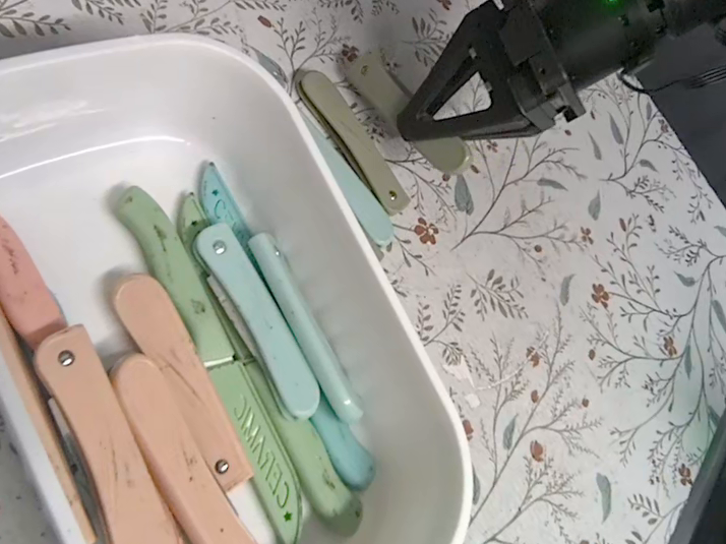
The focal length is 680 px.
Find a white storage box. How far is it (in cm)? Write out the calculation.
Position in the image: (55, 127)
Opposite edges: (20, 456), (388, 284)
Size in the image = sqrt((388 - 20)^2 + (456 - 284)^2) = 406 px
Physical size: about 16.6 cm
Depth = focal length * physical size / size in the image = 680 * 16.6 / 406 = 27.8 cm
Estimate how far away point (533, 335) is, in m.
0.46
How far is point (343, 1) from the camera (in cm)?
48.7
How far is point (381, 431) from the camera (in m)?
0.34
